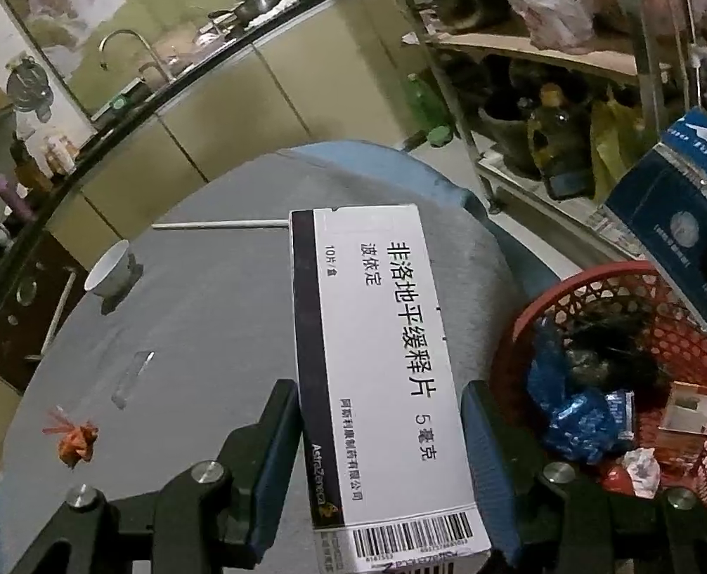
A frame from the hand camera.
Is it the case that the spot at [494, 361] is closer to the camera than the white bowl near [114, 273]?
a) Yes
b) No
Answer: a
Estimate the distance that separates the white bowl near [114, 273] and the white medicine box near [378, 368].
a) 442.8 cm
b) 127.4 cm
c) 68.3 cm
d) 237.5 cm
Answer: c
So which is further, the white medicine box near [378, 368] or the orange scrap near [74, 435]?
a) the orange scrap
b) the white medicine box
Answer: a
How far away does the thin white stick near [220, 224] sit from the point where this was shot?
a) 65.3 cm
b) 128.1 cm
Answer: a
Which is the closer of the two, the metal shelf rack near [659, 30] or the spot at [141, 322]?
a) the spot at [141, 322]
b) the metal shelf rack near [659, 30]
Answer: b
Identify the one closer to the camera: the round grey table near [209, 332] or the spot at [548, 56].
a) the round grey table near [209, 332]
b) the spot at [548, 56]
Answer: a
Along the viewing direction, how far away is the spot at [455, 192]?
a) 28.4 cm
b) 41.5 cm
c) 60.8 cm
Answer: b
